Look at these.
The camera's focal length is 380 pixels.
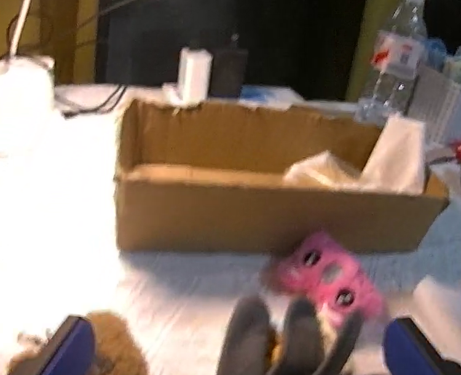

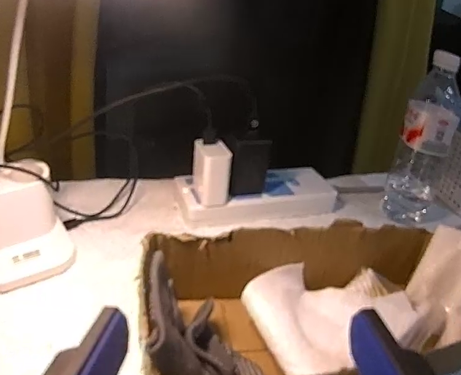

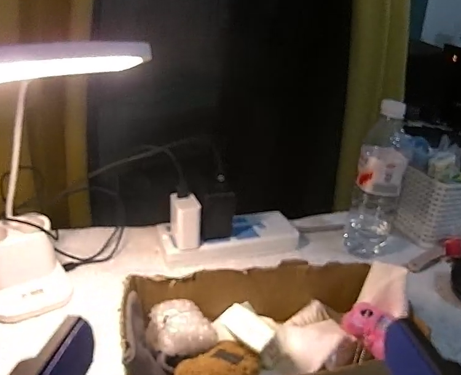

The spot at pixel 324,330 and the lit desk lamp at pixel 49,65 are thirty-one centimetres apart.
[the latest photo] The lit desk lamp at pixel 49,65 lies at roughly twenty-two centimetres from the camera.
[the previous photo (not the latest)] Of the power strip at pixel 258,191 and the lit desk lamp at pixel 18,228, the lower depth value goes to the lit desk lamp.
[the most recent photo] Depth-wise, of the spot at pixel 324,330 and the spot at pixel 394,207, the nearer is the spot at pixel 324,330.
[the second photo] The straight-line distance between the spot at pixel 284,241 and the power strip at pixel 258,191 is thirteen centimetres.
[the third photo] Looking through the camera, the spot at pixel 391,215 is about forty-nine centimetres away.
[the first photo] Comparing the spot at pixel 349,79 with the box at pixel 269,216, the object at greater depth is the spot at pixel 349,79.
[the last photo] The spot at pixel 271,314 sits thirty-seven centimetres from the camera.
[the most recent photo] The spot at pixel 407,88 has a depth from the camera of one hundred fifty-six centimetres.
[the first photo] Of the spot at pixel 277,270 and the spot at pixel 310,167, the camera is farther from the spot at pixel 310,167.
